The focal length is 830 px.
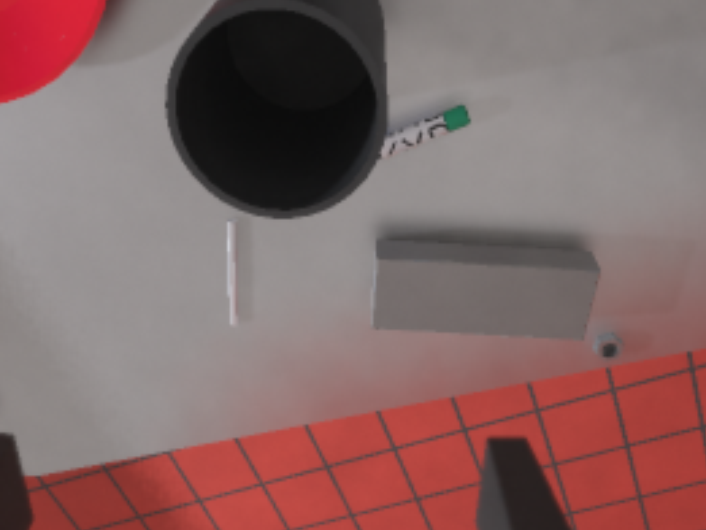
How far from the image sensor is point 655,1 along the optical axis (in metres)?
0.35

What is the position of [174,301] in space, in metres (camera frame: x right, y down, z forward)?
(-0.091, 0.019, 0.421)

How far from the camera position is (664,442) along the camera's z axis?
45.8 centimetres

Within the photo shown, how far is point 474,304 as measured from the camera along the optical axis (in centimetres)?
39.4

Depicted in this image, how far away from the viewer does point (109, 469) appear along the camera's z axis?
47.7 cm

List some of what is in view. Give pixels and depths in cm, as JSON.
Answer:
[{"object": "mug", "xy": [288, 74], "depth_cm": 36.3}, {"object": "block", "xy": [482, 290], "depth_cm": 39.1}, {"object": "nut", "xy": [612, 352], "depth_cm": 42.5}]

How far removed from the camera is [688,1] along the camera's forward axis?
350mm

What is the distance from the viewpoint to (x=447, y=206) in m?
0.39

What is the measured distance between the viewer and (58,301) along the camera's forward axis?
42.2 cm

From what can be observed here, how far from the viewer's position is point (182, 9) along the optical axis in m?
0.36

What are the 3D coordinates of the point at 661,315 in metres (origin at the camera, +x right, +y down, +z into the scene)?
(0.155, 0.026, 0.418)
